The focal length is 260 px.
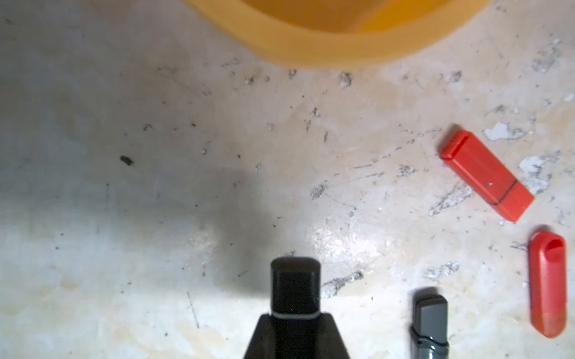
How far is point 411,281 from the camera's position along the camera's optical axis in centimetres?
13.9

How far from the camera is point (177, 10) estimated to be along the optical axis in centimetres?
10.9

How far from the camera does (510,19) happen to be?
11.8cm

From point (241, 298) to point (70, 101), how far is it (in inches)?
4.45

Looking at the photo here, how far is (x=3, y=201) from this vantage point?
0.389 ft

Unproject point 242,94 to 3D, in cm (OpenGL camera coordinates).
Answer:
(-2.0, 3.6, -11.7)

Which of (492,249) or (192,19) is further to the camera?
(492,249)

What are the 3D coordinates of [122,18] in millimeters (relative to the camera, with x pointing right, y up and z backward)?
(-67, 62, -109)

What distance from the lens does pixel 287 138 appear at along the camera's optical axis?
0.121 m

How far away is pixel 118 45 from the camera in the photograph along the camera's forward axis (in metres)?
0.110

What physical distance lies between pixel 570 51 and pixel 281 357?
0.617 ft

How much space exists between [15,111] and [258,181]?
0.337 ft

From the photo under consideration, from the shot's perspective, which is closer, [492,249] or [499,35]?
[499,35]

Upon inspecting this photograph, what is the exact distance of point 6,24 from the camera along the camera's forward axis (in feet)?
0.351

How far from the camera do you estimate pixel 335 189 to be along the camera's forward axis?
12.7 centimetres

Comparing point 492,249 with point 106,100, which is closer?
point 106,100

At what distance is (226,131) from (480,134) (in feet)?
0.419

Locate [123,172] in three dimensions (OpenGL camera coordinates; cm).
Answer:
(-7.3, 0.3, -11.9)

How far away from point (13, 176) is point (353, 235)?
0.511 feet

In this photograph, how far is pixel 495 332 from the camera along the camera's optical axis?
14.9 centimetres

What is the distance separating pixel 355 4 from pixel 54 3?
12.2 cm
